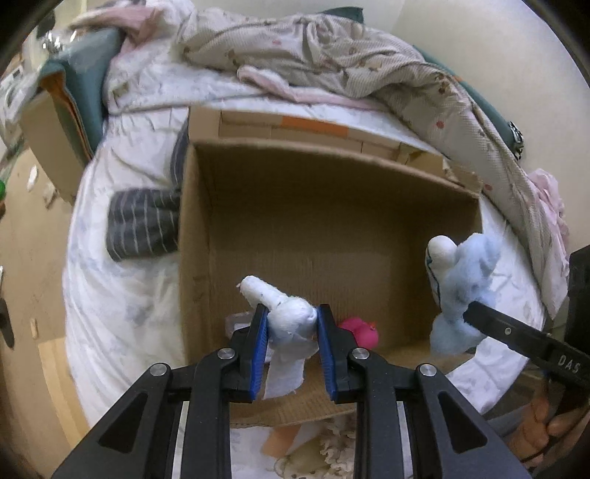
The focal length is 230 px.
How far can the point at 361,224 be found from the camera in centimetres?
25.9

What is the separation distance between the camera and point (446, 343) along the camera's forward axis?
0.128 meters

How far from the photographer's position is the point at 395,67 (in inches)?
15.60

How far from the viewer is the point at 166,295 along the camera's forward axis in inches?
8.55

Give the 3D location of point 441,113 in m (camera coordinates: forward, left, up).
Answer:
(0.449, -0.417, 0.386)

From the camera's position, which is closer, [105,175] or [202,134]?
[202,134]

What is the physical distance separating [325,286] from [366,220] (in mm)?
94

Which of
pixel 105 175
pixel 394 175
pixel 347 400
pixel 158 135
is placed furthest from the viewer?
pixel 158 135

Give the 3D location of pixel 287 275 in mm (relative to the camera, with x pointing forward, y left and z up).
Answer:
(232, 5, -25)

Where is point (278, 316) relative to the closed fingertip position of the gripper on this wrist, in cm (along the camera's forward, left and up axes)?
(-2.3, 0.7, 0.3)

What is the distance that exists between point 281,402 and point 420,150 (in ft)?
1.188

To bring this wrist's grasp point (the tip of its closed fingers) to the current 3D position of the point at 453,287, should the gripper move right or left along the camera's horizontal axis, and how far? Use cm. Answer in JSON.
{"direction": "right", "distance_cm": 10.1}

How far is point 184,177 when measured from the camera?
4.60 inches

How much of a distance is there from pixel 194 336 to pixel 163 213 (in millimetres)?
165

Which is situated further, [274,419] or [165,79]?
[165,79]

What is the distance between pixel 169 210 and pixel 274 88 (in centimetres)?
42.2

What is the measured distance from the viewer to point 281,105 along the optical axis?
0.463m

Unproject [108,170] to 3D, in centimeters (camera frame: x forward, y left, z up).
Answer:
(26.3, 30.1, 13.1)

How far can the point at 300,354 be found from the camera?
117 mm

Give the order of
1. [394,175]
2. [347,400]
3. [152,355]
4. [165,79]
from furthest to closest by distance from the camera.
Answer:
[165,79] > [152,355] > [394,175] > [347,400]

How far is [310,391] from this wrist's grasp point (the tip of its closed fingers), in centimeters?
9.1

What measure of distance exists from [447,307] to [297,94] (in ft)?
1.861

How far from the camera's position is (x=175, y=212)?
0.234 metres

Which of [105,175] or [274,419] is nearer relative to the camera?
[274,419]

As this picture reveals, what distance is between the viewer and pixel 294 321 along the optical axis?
10.7 cm

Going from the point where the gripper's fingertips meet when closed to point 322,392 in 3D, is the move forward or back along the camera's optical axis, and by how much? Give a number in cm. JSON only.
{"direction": "forward", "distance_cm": 3.2}

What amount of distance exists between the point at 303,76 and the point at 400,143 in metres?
0.373
